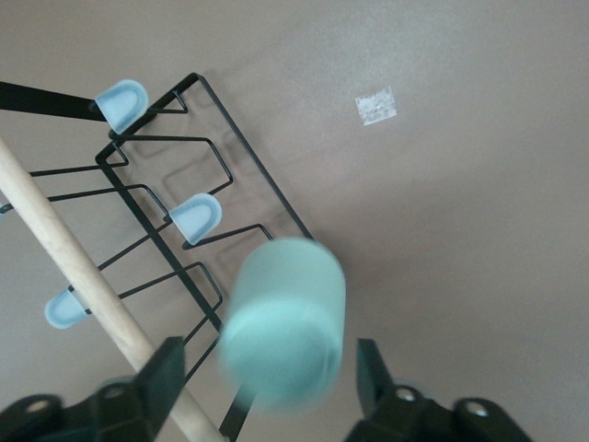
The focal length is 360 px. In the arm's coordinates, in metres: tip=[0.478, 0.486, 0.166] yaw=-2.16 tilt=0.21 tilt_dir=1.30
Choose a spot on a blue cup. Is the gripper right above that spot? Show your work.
Blue cup: pixel (281, 343)
Spot straight below the gripper: (275, 348)
Gap right in the image ≈ 0.003 m
Gap up in the image ≈ 0.003 m
Image right, in the arm's axes = (cos(yaw), sin(yaw)) = (cos(-2.16), sin(-2.16)) = (-0.556, -0.831)
Image up, in the arm's axes = (-sin(yaw), cos(yaw)) = (0.831, -0.556)
Move = gap right × image right + gap up × image up = 0.003 × (-0.556, -0.831) + 0.003 × (0.831, -0.556) = (0.001, -0.004) m
Target = tip + move = (0.478, 0.486) + (0.001, -0.004) = (0.479, 0.482) m
Length of the move = √(0.001² + (-0.004)²) = 0.004 m
Lined up (within 0.02 m)? 0.004 < 0.02, so yes
